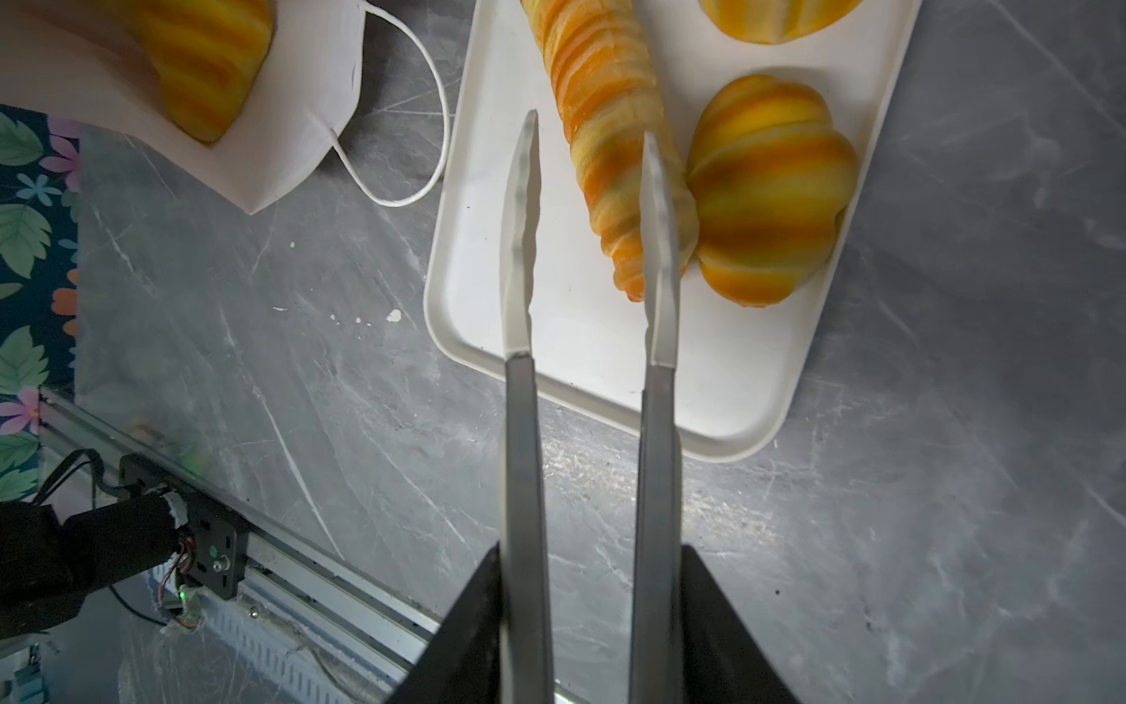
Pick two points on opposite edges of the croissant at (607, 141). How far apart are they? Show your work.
True span: about 4.3 cm
Edge pixels: (570, 153), (666, 123)
Span in the image = sqrt((666 - 570)^2 + (153 - 123)^2) = 101 px
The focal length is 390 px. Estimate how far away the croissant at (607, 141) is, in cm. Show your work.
Distance from the camera = focal length * true span / span in the image = 390 * 4.3 / 101 = 16.6 cm
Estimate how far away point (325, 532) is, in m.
0.322
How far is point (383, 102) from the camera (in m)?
0.279
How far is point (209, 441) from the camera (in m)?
0.374
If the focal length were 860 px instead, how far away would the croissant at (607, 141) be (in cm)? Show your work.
Distance from the camera = focal length * true span / span in the image = 860 * 4.3 / 101 = 36.6 cm
